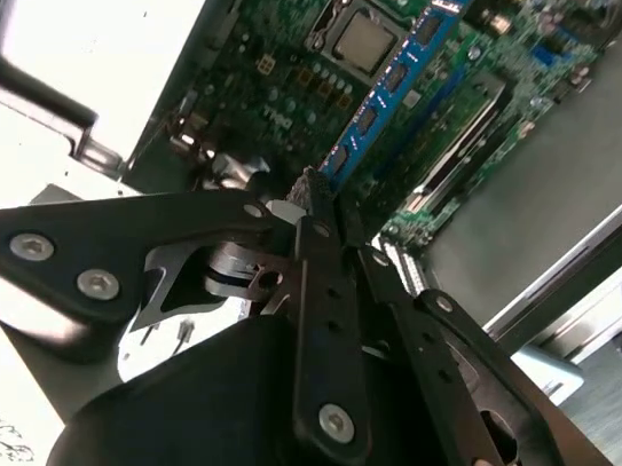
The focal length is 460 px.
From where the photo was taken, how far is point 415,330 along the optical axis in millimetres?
96

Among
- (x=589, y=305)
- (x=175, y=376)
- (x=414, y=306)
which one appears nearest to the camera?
(x=175, y=376)

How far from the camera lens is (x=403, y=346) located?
0.295 ft

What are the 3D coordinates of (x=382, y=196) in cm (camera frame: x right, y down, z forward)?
(5.6, -2.9, 36.4)

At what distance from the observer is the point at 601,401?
1.884 metres

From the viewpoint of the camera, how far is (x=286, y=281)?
10.4 centimetres

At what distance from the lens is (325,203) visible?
14.4 cm

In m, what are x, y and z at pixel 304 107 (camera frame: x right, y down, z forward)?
(-0.006, -0.101, 0.365)

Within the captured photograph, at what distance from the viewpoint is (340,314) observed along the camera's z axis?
89mm

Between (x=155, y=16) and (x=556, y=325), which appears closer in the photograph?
(x=155, y=16)

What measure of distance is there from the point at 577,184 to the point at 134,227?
1.018 ft

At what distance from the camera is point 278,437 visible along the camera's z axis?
65 mm

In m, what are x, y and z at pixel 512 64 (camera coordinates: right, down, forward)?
(0.153, -0.128, 0.351)

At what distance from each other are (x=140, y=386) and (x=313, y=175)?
0.354 ft

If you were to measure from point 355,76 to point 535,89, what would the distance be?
142mm

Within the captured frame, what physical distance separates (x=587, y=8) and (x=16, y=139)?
37.6cm

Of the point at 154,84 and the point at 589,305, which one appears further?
the point at 589,305

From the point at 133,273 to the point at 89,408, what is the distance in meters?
0.026

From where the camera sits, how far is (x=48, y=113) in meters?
0.213

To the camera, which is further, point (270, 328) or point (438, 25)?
point (438, 25)

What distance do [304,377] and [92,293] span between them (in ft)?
0.118

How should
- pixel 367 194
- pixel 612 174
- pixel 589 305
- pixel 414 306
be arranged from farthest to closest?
pixel 589 305 → pixel 367 194 → pixel 612 174 → pixel 414 306

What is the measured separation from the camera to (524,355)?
49.6 cm
